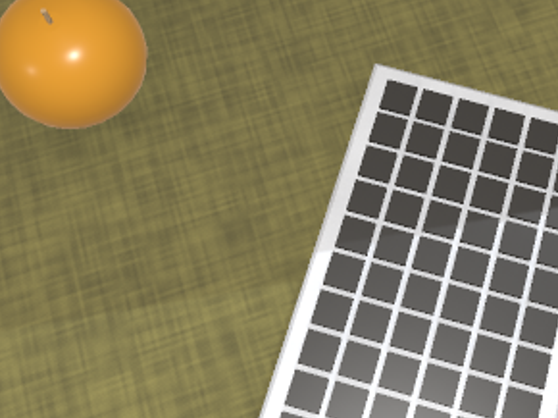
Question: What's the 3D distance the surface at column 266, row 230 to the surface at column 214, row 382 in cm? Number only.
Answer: 7.6

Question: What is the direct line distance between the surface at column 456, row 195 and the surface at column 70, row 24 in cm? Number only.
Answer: 20.0

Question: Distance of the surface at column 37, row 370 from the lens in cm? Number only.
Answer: 47.5

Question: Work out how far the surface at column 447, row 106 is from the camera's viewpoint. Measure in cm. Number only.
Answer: 48.0

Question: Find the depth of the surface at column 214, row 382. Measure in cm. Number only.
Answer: 46.5

